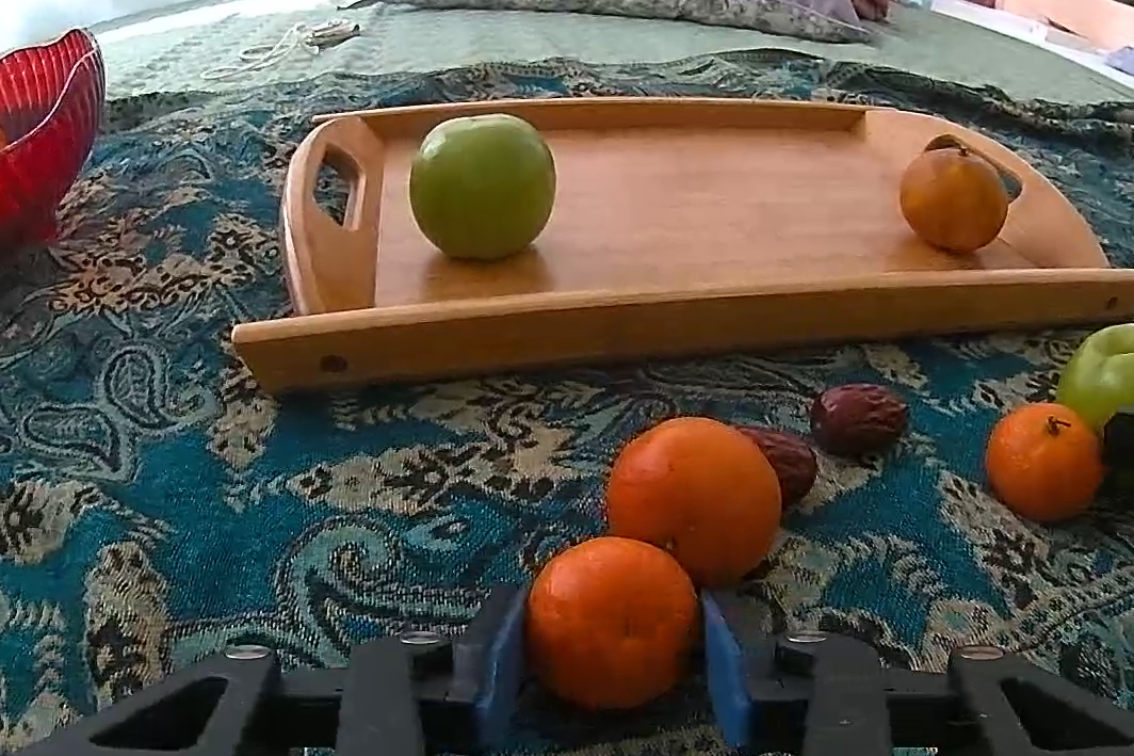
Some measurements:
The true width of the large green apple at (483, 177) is 5 cm.
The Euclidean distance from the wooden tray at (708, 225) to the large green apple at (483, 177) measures 11 cm.
